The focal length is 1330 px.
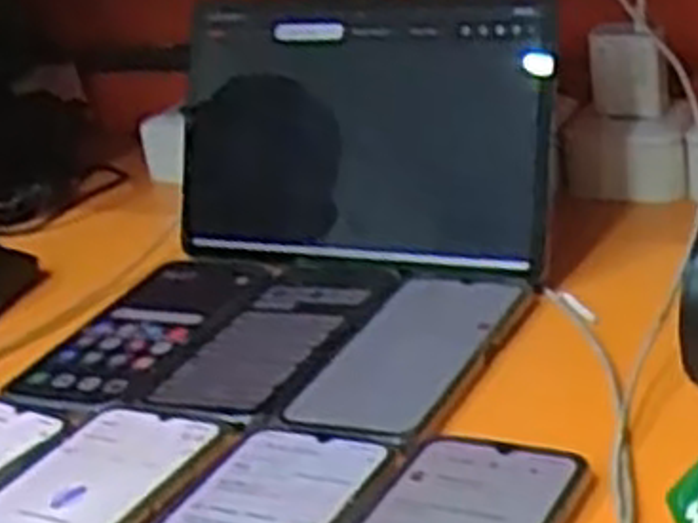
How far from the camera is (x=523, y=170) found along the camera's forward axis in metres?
0.77

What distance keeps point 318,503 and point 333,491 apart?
0.035 feet

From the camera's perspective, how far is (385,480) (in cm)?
58.2

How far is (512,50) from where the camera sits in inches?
30.30

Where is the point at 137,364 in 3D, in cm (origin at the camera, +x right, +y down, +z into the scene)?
(-11.5, 5.6, 73.9)

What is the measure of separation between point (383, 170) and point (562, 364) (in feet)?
0.72

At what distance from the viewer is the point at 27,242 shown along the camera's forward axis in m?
0.95

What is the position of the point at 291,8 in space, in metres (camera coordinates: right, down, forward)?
(-0.036, -0.159, 0.849)

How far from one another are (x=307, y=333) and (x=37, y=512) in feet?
0.62

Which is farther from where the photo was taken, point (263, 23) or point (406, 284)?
point (263, 23)

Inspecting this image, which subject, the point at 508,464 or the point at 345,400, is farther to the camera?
the point at 345,400

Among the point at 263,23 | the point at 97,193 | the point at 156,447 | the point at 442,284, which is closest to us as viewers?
the point at 156,447

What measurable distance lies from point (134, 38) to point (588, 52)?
1.543 feet

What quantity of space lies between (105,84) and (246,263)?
39.9cm

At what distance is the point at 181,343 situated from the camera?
75.3 cm

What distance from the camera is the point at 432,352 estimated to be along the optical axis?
694mm

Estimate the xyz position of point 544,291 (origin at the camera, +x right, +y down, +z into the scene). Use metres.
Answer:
(0.110, 0.017, 0.740)

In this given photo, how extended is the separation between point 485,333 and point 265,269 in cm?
17.9

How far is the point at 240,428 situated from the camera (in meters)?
0.65

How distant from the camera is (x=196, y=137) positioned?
0.87 m

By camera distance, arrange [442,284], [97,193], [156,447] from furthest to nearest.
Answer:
[97,193] → [442,284] → [156,447]

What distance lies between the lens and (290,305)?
0.78 metres
